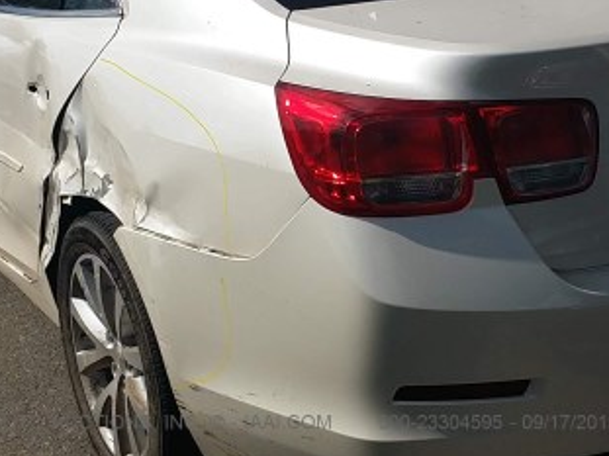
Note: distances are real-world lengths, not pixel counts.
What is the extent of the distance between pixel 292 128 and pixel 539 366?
2.18 ft

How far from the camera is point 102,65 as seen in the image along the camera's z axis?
3046 mm

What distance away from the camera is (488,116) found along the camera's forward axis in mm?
2324

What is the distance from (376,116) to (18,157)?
151 centimetres

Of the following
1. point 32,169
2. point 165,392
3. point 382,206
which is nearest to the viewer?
point 382,206

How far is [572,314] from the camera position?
233 cm

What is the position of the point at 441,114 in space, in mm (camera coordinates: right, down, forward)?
(258, -214, 2322)

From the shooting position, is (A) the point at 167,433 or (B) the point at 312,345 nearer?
(B) the point at 312,345

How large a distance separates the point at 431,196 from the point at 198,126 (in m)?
0.59

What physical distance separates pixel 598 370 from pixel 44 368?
2273 mm

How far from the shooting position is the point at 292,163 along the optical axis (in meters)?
2.42

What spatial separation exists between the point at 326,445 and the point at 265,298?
0.31 meters

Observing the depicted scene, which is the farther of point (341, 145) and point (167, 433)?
point (167, 433)

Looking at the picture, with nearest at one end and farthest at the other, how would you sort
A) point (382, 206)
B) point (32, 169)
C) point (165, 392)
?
point (382, 206) < point (165, 392) < point (32, 169)

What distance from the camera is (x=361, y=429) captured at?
2396mm

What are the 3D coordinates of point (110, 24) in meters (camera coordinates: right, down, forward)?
(-0.48, -0.51, 3.10)

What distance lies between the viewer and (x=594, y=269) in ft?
7.88

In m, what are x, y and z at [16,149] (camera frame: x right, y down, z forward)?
(-0.81, -0.22, 3.53)

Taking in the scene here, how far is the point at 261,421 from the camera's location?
8.49 ft

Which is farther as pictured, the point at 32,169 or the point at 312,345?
the point at 32,169

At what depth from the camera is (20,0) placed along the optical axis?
3.65 m

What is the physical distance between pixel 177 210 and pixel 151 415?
550mm

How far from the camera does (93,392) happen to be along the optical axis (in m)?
3.38
